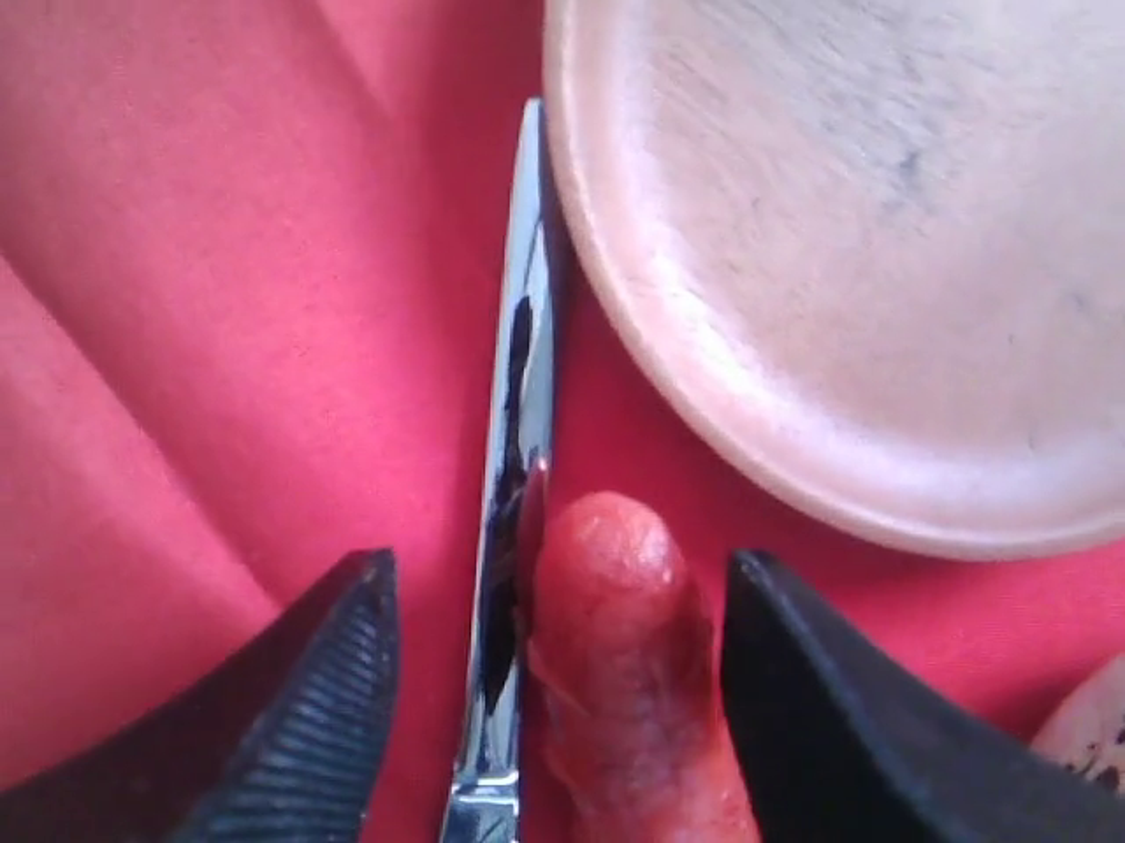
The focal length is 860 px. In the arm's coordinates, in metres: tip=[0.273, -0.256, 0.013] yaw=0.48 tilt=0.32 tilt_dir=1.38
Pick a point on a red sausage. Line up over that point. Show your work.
Red sausage: at (619, 648)
Spot straight below the gripper: (571, 612)
Offset right in the image ≈ 0.005 m
Offset up in the image ≈ -0.003 m
Image right, in the arm's axes = (cos(yaw), sin(yaw)) = (cos(0.48), sin(0.48)) = (0.887, 0.462)
Image up, in the arm's axes = (-sin(yaw), cos(yaw)) = (-0.462, 0.887)
Move = offset right * image right + offset up * image up = 0.005 * (0.887, 0.462) + (-0.003) * (-0.462, 0.887) = (0.006, 0.000) m
Target = tip + move = (0.273, -0.256) + (0.006, 0.000) = (0.279, -0.256) m
Distance to move = sqrt(0.006^2 + 0.000^2) = 0.006 m
Lined up before moving (within 0.02 m)? 0.006 < 0.02, so yes
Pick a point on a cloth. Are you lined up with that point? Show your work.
Cloth: at (255, 188)
Spot straight below the gripper: (571, 612)
Offset right in the image ≈ -0.043 m
Offset up in the image ≈ 0.060 m
Image right, in the arm's axes = (cos(yaw), sin(yaw)) = (cos(0.48), sin(0.48)) = (0.887, 0.462)
Image up, in the arm's axes = (-sin(yaw), cos(yaw)) = (-0.462, 0.887)
Move = offset right * image right + offset up * image up = -0.043 * (0.887, 0.462) + 0.060 * (-0.462, 0.887) = (-0.066, 0.033) m
Target = tip + move = (0.273, -0.256) + (-0.066, 0.033) = (0.207, -0.223) m
Distance to move = sqrt((-0.066)^2 + 0.033^2) = 0.074 m
Lined up (within 0.02 m)? 0.074 >= 0.02, so no
